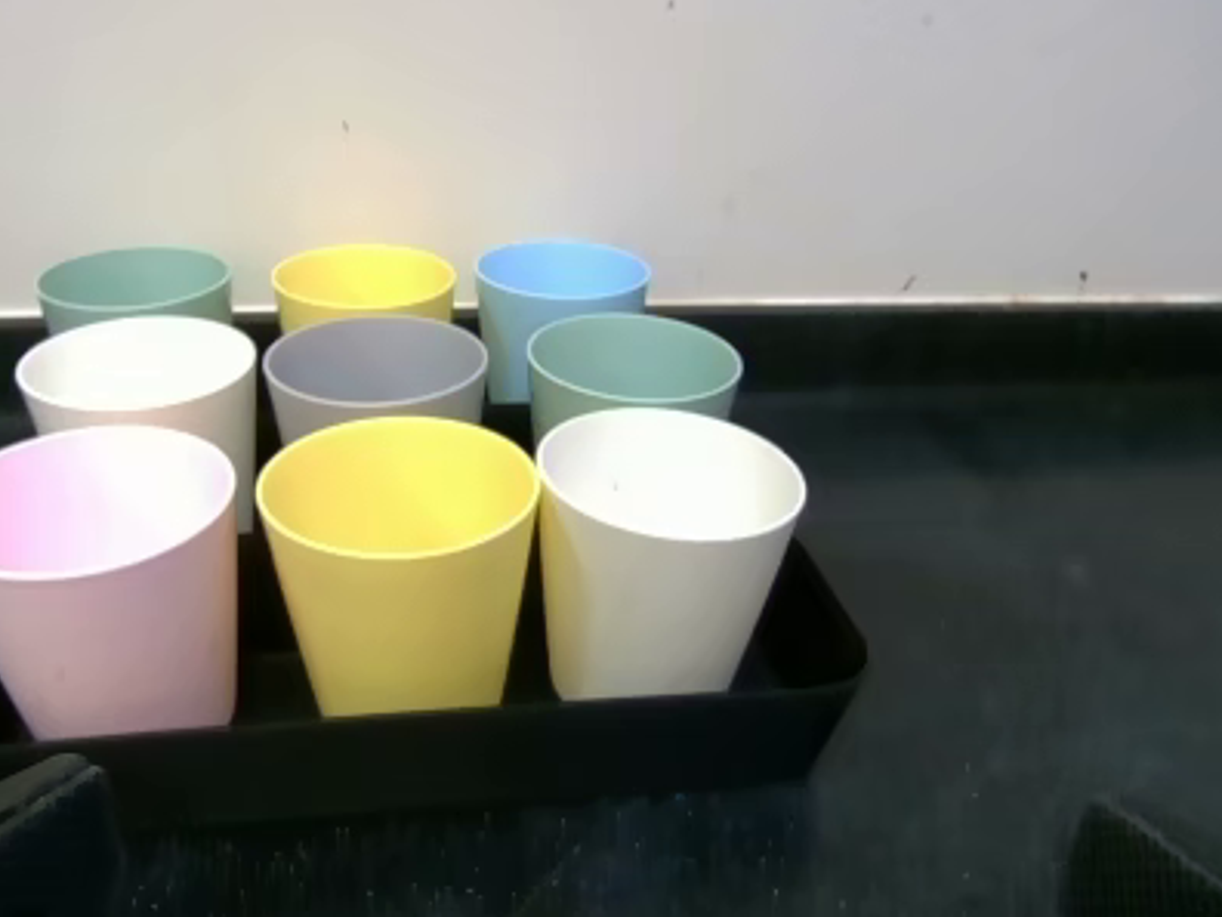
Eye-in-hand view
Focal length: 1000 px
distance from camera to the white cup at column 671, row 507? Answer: 12.0 inches
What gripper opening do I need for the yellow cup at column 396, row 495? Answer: 2.5 inches
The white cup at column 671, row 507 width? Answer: 2.5 inches
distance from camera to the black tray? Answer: 10.8 inches
